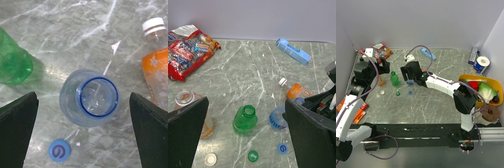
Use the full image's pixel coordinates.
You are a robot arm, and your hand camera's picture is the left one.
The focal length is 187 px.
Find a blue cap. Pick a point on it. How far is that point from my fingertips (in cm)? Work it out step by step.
Where the fingertips would meet: pixel (82, 97), depth ≈ 14.9 cm
Blue cap: pixel (59, 150), depth ≈ 27.3 cm
Ahead = object depth - fingertip depth = 27.3 - 14.9 = 12.4 cm
Right of the fingertips ≈ -3.8 cm
Down from the fingertips ≈ 9.4 cm
Total distance = sqrt(ahead^2 + right^2 + down^2) = sqrt(12.4^2 + (-3.8)^2 + 9.4^2) = 16.0 cm
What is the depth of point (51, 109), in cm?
28.5
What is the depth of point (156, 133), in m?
0.09
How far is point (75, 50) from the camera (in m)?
0.30
